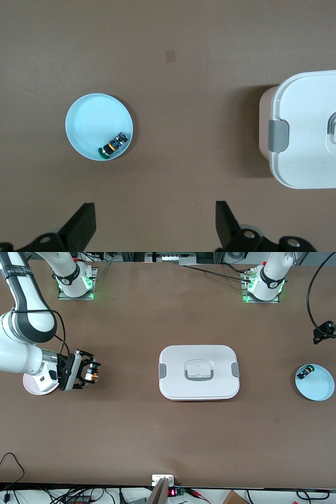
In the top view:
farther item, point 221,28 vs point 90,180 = Point 90,180.
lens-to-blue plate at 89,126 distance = 56.3 centimetres.
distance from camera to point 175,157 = 57.1 centimetres.
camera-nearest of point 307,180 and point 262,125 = Point 307,180.
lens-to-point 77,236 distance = 12.0 centimetres.
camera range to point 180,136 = 56.0 centimetres.
